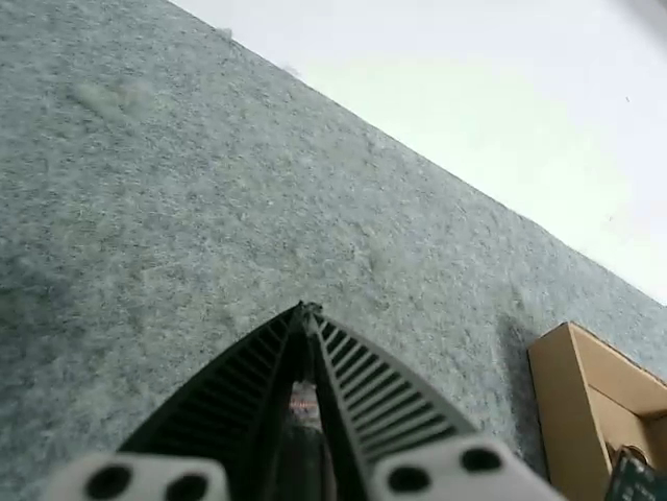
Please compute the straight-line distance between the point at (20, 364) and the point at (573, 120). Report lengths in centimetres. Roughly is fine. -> 50 centimetres
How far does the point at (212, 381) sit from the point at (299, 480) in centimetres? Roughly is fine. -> 11 centimetres
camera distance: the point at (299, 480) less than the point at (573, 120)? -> yes
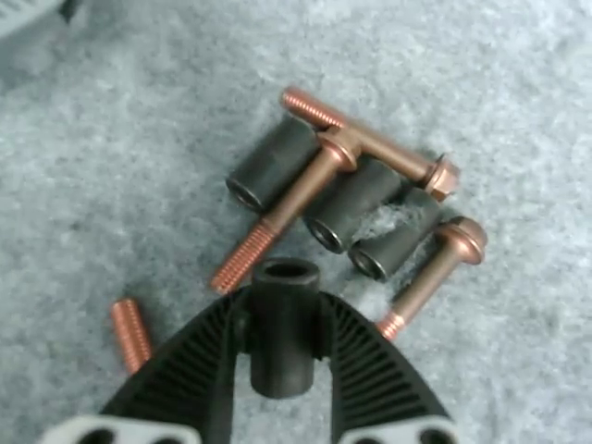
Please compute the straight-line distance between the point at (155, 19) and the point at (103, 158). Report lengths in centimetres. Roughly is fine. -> 6 centimetres
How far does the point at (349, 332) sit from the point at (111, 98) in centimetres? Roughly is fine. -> 13 centimetres
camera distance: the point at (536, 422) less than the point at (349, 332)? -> no
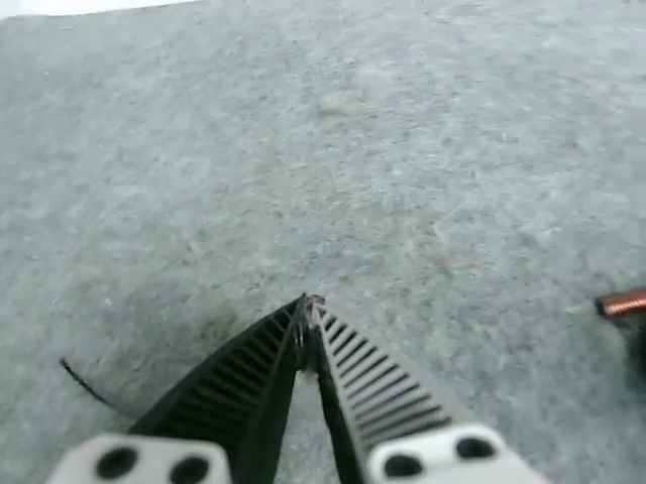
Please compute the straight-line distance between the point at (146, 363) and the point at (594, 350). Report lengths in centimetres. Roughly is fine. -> 20 centimetres
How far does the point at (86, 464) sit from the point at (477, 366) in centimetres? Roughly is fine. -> 16 centimetres
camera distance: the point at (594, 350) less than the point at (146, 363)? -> yes
